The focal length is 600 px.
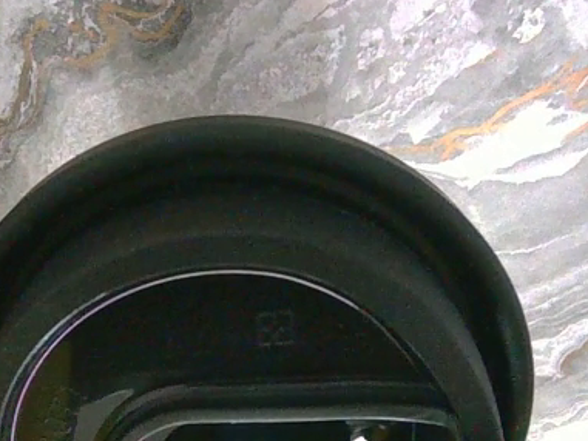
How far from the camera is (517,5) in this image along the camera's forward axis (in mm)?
177

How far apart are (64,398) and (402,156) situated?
141 mm

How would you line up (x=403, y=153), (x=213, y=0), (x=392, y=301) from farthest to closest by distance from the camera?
1. (x=403, y=153)
2. (x=213, y=0)
3. (x=392, y=301)

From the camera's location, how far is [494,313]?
0.09 m

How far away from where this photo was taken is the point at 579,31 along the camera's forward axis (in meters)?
0.18

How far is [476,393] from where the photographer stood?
0.08 m

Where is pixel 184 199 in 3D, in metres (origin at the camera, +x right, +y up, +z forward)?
(-0.014, 0.003, 0.076)

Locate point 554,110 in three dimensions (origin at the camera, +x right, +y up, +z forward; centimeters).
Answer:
(7.7, 3.2, 19.0)

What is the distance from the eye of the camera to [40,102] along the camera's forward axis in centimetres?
17.9

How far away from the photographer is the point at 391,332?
0.07m

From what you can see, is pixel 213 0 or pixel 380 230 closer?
pixel 380 230

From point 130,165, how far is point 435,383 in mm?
48

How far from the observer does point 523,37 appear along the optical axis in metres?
0.18

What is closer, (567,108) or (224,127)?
(224,127)

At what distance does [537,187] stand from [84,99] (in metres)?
0.14

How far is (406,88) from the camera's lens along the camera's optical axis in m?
0.18

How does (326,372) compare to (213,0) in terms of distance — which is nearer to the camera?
(326,372)

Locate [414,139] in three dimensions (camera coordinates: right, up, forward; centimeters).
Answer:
(3.6, 2.4, 19.2)

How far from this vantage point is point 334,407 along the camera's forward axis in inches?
2.98

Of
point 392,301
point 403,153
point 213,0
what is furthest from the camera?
point 403,153

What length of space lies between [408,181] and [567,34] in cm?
12.5

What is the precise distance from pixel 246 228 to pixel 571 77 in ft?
0.49

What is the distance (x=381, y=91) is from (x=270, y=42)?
1.42 inches
